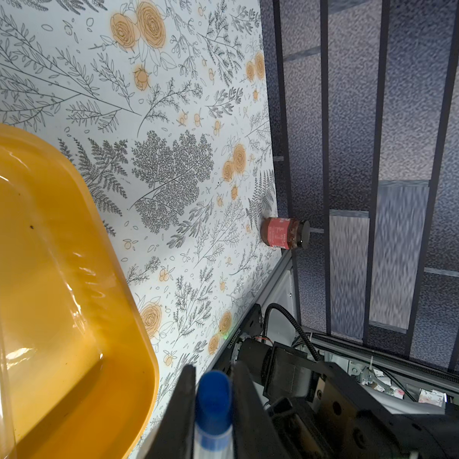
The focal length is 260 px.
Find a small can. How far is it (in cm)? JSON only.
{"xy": [284, 233], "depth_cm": 49.0}
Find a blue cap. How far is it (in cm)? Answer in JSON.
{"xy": [215, 388], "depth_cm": 8.5}
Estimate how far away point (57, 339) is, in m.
0.22
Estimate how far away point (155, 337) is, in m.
0.31
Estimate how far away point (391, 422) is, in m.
0.14
